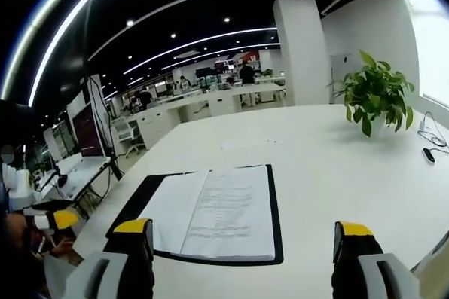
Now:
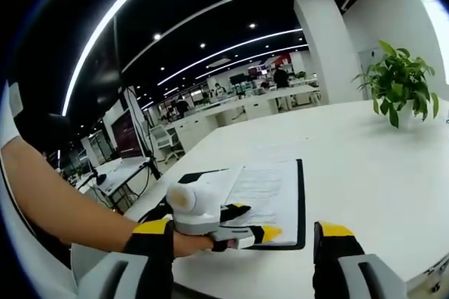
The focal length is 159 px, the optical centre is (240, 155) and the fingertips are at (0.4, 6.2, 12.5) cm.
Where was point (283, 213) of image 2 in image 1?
[257, 225]
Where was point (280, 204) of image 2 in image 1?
[253, 215]
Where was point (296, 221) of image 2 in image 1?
[271, 233]
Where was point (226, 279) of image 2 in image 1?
[206, 295]
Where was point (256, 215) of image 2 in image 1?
[229, 228]
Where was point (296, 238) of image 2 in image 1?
[274, 252]
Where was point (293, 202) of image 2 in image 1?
[266, 213]
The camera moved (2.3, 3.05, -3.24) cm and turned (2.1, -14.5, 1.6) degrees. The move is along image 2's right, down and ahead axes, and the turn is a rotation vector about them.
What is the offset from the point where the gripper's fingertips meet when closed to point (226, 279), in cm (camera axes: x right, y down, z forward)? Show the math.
Match in image 1: (206, 295)
Lens distortion: too large to triangulate
Depth by eye: about 21.5 cm
Right of the camera: about -2.5 cm
Down from the camera: about 21.5 cm
From the fingertips = (right, down, depth) - fingertips = (-2.5, 21.5, 21.5) - (0.4, 6.2, 12.5) = (-2.9, 15.3, 9.0) cm
Is that point where the fingertips would close? no
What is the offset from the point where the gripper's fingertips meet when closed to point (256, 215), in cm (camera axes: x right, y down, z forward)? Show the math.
Match in image 1: (229, 228)
Lens distortion: too large to triangulate
Depth by eye: about 32.8 cm
Right of the camera: about 3.4 cm
Down from the camera: about 13.1 cm
From the fingertips = (right, down, depth) - fingertips = (3.4, 13.1, 32.8) - (0.4, 6.2, 12.5) = (3.0, 6.9, 20.3) cm
Is that point where the fingertips would close? no
